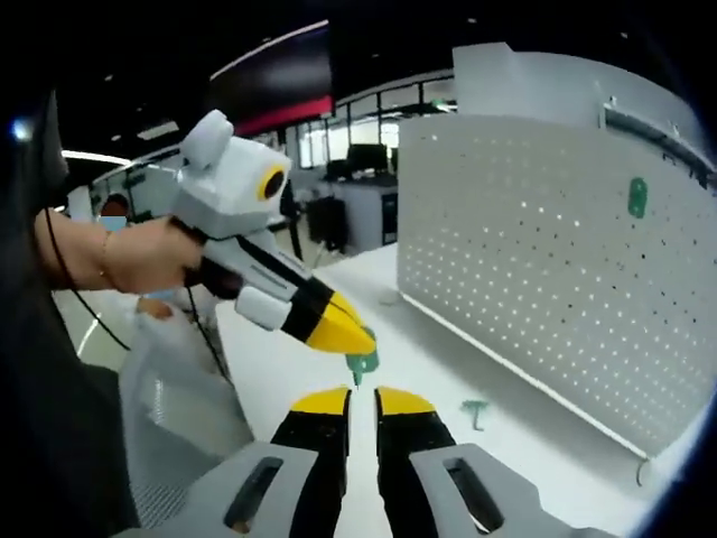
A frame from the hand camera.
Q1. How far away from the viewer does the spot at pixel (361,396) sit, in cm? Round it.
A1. 31

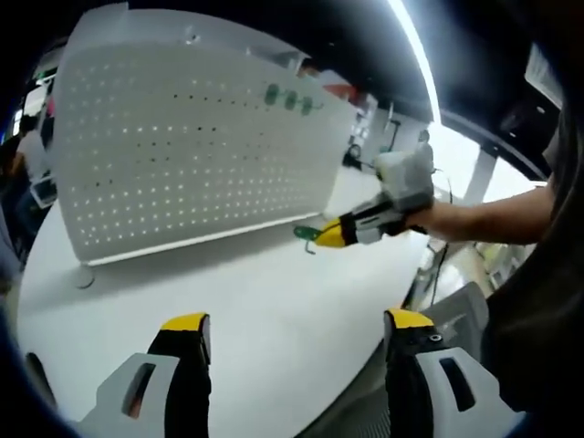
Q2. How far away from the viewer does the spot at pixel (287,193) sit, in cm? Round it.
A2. 50

